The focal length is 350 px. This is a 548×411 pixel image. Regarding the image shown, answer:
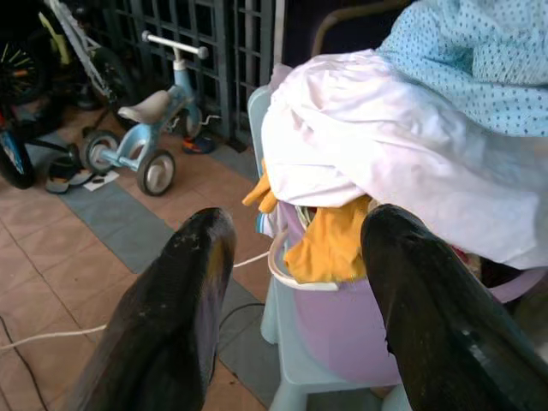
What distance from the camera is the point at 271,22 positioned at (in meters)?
1.112

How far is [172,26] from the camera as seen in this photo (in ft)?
4.414

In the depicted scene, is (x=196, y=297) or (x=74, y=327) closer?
(x=196, y=297)

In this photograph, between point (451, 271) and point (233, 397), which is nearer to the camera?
point (451, 271)

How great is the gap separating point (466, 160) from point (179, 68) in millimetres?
1174

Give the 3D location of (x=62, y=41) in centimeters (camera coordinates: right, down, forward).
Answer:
(-94.9, -72.3, 151.9)

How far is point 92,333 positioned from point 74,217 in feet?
1.352

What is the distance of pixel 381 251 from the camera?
3.47 inches

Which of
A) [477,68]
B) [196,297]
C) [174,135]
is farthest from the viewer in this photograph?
[174,135]

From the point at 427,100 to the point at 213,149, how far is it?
45.30 inches

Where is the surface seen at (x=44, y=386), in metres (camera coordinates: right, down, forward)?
(-0.536, 0.416, 0.795)

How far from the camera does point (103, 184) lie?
1.219 m

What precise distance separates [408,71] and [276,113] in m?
0.162

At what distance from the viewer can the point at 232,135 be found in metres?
1.394

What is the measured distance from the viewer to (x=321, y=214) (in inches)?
14.12

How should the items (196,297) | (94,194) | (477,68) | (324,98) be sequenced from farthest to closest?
(94,194) → (324,98) → (477,68) → (196,297)

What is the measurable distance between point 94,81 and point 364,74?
4.521 ft

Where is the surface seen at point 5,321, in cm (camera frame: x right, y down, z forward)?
(-69.6, 29.6, 88.5)

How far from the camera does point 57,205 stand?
1.143 meters

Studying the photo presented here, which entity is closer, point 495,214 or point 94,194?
point 495,214

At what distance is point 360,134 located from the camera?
32.3 centimetres

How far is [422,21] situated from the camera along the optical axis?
322 millimetres

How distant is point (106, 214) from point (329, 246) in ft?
3.253
